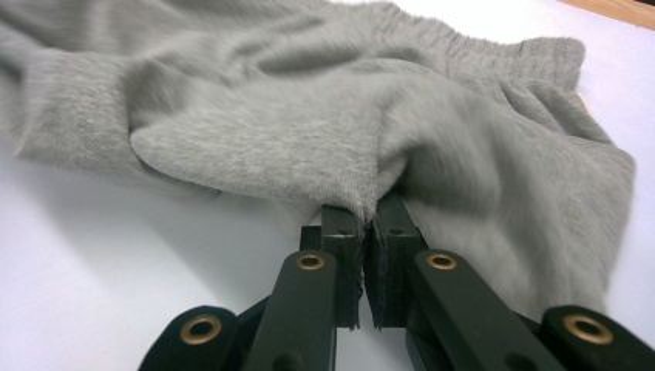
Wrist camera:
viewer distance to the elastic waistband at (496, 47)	25 cm
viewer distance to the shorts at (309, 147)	12 cm
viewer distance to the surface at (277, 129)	14 cm
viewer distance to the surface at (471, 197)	13 cm
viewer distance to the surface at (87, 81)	16 cm
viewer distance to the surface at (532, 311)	12 cm
